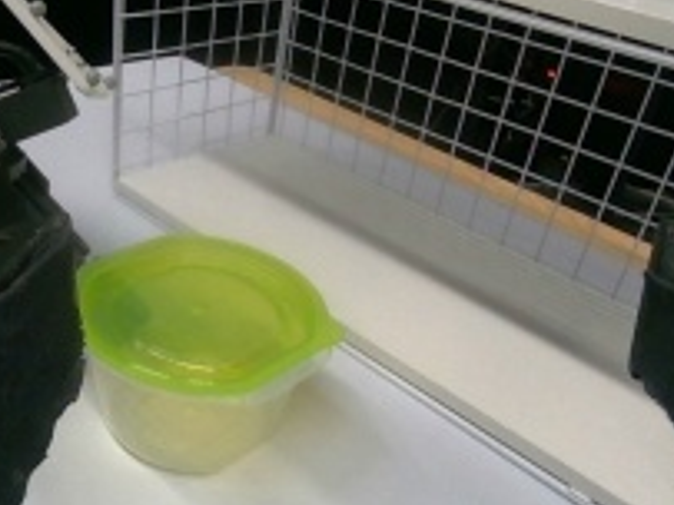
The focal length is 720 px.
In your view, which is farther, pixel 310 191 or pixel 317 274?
pixel 310 191

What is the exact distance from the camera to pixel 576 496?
32.3 cm

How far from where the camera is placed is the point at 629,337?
41.7 cm

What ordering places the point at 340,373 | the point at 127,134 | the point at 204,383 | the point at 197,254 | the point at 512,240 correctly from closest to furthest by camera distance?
the point at 204,383 → the point at 197,254 → the point at 340,373 → the point at 512,240 → the point at 127,134

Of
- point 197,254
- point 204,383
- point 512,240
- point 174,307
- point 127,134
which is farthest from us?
point 127,134

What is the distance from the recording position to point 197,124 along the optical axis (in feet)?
2.011

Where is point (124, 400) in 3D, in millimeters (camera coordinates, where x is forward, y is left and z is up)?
(274, 82, -57)

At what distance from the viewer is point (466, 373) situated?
36.6 cm

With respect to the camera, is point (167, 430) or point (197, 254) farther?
point (197, 254)

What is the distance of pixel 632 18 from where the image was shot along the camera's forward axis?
0.823 ft

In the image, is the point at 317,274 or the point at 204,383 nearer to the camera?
the point at 204,383

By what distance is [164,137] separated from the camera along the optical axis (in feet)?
1.900

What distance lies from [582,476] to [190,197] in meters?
0.285

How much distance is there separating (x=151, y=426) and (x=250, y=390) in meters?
0.047

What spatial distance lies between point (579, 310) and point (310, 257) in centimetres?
16.0

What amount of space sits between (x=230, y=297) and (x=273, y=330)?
2.6 centimetres

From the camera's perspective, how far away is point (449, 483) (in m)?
0.321

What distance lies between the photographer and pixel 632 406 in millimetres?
365

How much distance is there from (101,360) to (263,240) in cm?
18.8

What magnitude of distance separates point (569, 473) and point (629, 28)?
18.7cm

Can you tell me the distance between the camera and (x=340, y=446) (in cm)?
32.8

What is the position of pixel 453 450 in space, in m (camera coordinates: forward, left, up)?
(0.339, -0.052, -0.090)

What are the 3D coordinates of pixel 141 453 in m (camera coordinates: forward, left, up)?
(0.293, 0.081, -0.082)
